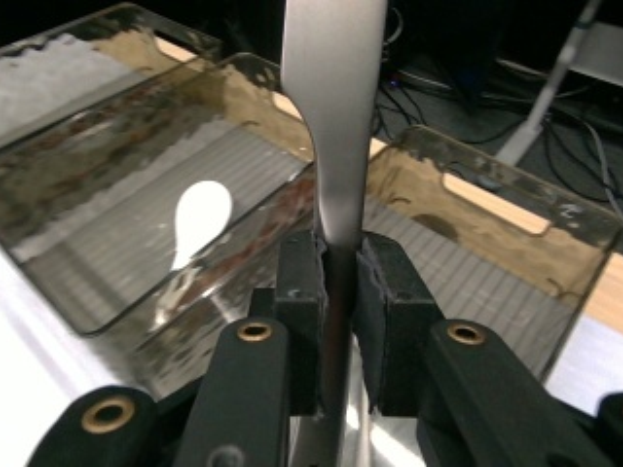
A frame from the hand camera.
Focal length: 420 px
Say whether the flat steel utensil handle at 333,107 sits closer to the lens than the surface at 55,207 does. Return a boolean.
True
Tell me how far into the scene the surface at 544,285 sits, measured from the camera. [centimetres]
Approx. 32.1cm
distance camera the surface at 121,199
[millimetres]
Approx. 368mm
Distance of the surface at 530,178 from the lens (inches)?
Approx. 11.3in
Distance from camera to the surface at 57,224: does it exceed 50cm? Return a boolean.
False
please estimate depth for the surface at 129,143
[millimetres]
Approx. 373mm
